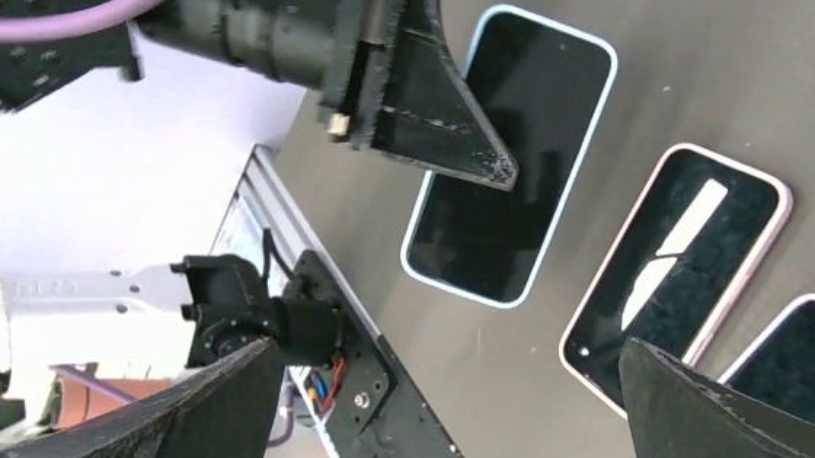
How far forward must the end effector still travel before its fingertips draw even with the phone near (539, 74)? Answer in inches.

7

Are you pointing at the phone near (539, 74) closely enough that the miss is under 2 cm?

No.

